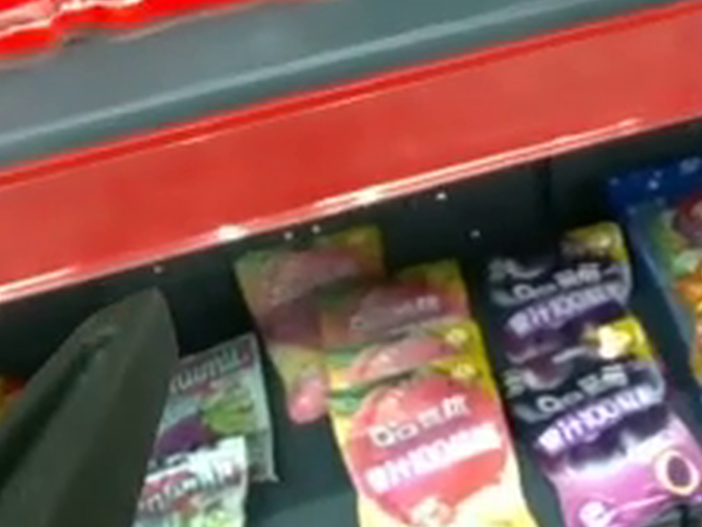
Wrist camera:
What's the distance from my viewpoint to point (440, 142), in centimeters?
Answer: Roughly 34.9 centimeters
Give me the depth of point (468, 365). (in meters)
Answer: Roughly 0.708 meters
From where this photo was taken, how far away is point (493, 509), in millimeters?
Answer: Roughly 647 millimeters
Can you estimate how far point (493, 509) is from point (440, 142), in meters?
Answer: Roughly 0.364 meters
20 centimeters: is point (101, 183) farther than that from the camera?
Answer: Yes
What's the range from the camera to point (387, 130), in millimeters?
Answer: Roughly 346 millimeters
